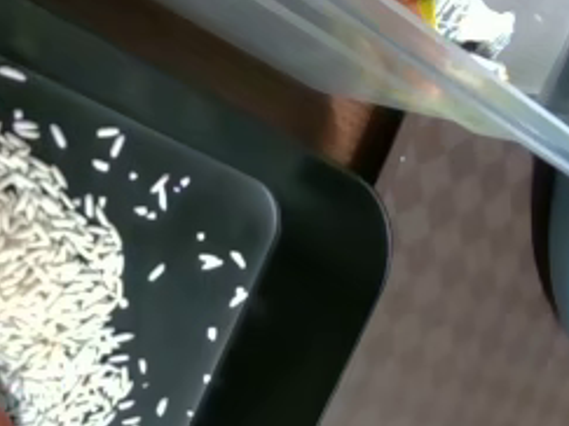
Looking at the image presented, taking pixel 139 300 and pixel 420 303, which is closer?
pixel 139 300

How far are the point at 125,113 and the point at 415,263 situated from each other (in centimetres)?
11.8

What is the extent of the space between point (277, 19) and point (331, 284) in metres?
0.07

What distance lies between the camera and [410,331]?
272mm

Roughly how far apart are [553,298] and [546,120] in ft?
0.59

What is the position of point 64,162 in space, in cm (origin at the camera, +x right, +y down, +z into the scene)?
(-5.6, -1.3, 19.1)

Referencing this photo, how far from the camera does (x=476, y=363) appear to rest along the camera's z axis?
295 millimetres

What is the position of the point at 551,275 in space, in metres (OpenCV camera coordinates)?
(0.099, 0.024, 0.294)

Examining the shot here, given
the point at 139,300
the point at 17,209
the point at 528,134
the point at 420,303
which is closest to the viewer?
the point at 528,134

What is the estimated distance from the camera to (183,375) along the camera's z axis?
0.740 ft

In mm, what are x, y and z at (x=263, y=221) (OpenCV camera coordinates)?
(-7, 3, 229)

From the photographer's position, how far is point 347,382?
26.1cm

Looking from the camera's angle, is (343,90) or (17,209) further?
(343,90)

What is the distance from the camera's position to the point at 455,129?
10.32 inches

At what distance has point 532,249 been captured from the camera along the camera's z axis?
298mm

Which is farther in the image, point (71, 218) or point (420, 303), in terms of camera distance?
point (420, 303)

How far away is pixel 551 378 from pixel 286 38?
0.20m

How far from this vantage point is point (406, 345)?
0.893 feet

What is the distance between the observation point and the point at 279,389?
0.723 feet

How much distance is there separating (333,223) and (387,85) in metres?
0.04

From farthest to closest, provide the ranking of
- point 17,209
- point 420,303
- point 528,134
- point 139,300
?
point 420,303, point 139,300, point 17,209, point 528,134

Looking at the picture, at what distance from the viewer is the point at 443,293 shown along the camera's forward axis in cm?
27.7
